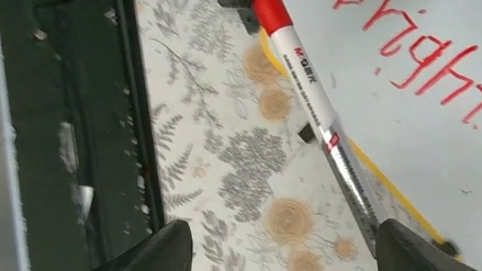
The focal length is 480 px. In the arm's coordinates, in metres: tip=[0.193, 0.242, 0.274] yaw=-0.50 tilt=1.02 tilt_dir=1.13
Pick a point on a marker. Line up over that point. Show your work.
Marker: at (269, 7)
Spot straight below the gripper: (319, 236)
Offset right in the picture ≈ -0.007 m
Offset up in the picture ≈ 0.084 m
Picture right, in the arm's axes = (cos(yaw), sin(yaw)) = (cos(-0.50), sin(-0.50)) = (0.878, -0.479)
Picture up, in the arm's axes = (-sin(yaw), cos(yaw)) = (0.479, 0.878)
Move = offset right × picture right + offset up × picture up = -0.007 × (0.878, -0.479) + 0.084 × (0.479, 0.878) = (0.034, 0.077) m
Goal = tip + move = (0.193, 0.242) + (0.034, 0.077) = (0.227, 0.319) m
Distance to move = √(0.034² + 0.077²) = 0.084 m
Lined up already (within 0.02 m)? 0.084 ≥ 0.02, so no
